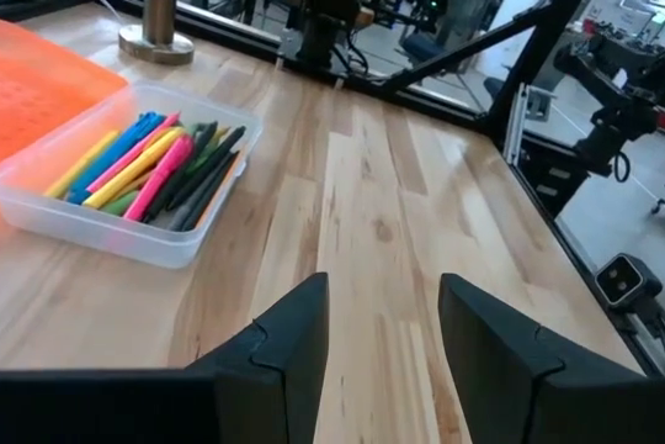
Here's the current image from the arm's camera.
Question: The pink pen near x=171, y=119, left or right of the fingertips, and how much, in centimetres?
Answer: left 19.2 centimetres

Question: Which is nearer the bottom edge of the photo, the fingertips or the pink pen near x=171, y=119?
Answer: the fingertips

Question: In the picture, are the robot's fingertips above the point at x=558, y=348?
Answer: yes

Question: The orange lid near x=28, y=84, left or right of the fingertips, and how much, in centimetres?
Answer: left 32.0 centimetres

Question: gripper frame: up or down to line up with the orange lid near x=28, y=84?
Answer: up

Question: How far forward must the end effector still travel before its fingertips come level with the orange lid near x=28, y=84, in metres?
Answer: 0.300 metres

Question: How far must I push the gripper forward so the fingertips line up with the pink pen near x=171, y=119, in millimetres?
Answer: 309 millimetres

